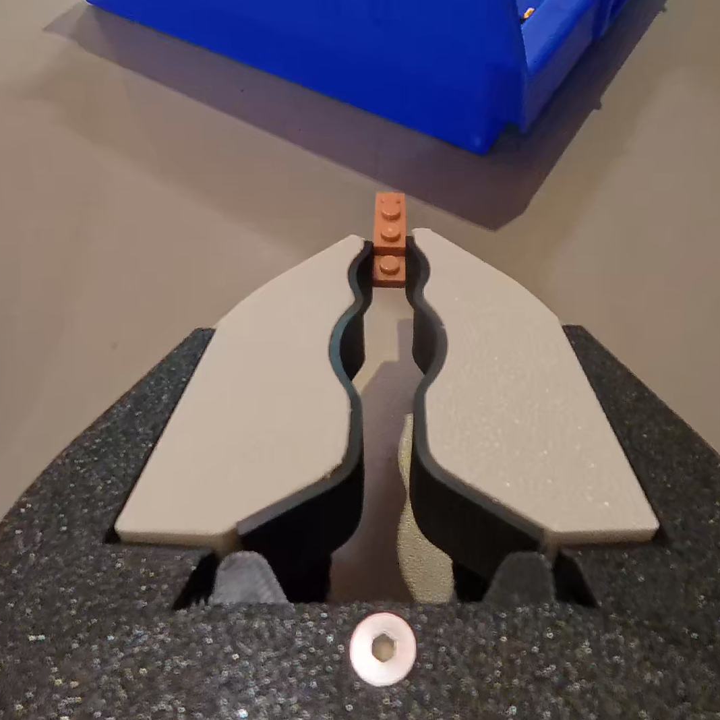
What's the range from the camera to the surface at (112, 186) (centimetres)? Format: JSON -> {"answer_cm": 23}
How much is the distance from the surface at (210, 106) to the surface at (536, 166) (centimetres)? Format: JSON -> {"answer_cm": 16}
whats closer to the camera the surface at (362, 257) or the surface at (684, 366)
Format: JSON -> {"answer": "surface at (362, 257)"}
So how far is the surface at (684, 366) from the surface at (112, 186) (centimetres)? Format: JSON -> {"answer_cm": 23}
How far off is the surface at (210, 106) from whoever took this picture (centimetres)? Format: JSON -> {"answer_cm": 25}
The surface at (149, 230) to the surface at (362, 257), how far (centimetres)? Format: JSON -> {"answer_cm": 14}
